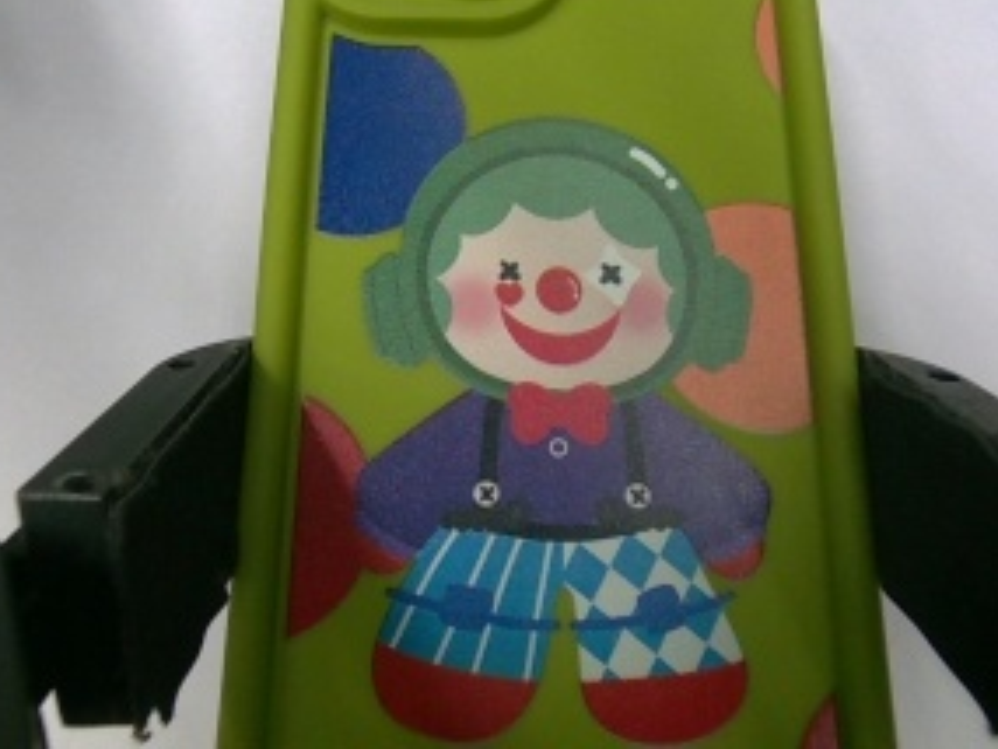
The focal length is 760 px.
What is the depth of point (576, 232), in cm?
8.6
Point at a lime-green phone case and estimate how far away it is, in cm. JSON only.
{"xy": [558, 565], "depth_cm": 7.6}
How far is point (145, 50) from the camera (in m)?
0.14
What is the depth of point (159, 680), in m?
0.06
